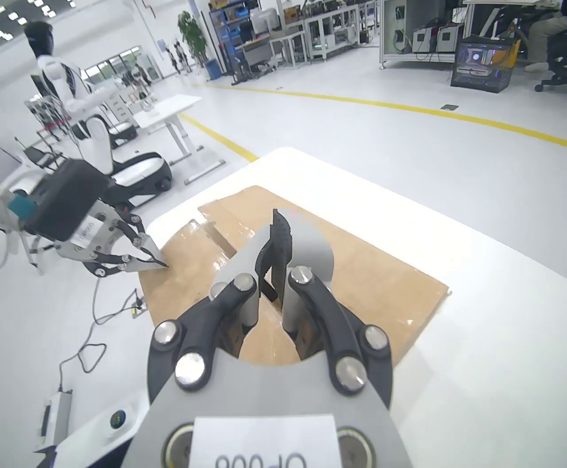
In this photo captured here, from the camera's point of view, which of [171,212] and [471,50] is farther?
[471,50]

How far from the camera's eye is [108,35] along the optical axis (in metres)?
4.76

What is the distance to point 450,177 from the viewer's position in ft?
4.14

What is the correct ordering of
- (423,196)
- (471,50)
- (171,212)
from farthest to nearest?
(471,50)
(423,196)
(171,212)

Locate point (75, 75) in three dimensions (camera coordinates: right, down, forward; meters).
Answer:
(-1.421, -1.090, 1.395)

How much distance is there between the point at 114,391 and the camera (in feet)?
3.10

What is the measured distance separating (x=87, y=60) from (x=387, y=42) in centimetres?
655.4

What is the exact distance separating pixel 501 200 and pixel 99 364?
2303 mm

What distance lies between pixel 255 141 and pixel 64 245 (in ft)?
7.75

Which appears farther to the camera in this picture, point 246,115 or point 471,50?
point 246,115

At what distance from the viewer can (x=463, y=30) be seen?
1.94 m

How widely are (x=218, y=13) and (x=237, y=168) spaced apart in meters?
5.08

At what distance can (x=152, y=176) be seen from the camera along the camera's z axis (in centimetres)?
193.6

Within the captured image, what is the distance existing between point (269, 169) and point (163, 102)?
211.6 cm

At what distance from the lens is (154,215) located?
1.86 meters

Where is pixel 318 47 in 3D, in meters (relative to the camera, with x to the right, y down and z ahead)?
(0.874, -3.623, 4.089)

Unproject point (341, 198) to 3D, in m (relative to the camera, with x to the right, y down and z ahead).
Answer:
(0.164, -0.071, 0.527)

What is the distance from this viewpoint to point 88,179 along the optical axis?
0.587 ft

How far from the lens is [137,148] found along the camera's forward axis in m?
3.33

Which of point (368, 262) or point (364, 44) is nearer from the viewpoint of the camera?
point (368, 262)

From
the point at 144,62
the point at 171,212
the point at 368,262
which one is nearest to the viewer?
the point at 368,262

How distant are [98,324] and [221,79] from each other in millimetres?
5965

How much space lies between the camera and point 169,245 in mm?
318
